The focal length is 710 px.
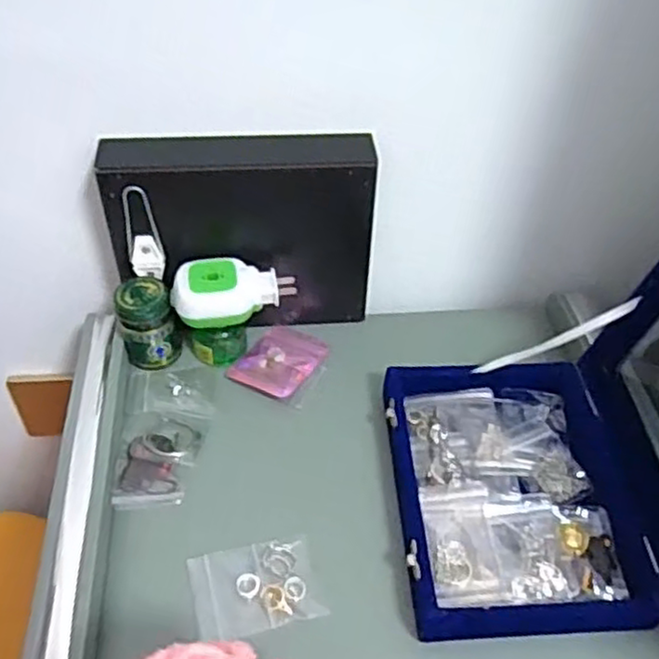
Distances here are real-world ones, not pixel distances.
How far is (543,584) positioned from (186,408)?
0.287m

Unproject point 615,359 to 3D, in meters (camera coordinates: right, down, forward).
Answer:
(0.220, 0.023, 0.540)

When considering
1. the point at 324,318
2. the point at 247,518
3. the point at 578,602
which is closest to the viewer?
the point at 578,602

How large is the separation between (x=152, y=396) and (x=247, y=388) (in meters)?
0.074

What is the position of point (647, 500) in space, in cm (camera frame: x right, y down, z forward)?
(21.6, 11.7, 47.5)

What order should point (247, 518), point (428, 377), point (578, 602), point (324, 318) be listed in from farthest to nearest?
1. point (324, 318)
2. point (428, 377)
3. point (247, 518)
4. point (578, 602)

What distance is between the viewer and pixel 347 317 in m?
0.624

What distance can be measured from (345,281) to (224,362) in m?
0.123

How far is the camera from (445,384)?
554 mm

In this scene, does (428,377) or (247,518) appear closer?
(247,518)

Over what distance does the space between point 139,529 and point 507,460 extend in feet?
0.879

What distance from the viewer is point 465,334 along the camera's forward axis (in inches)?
25.61

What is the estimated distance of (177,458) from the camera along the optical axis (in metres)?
0.519

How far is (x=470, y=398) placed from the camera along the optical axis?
0.549m

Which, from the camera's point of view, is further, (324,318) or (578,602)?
(324,318)

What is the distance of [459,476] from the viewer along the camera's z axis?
0.495 m

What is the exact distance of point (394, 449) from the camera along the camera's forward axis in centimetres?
51.7

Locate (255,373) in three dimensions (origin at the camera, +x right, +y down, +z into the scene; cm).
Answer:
(-6.0, 3.6, 57.7)

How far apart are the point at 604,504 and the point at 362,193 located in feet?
0.945

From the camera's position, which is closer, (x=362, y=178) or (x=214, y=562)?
(x=214, y=562)

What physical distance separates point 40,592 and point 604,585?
13.82 inches

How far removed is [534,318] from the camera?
66.3 cm

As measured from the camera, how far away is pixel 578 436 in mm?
535
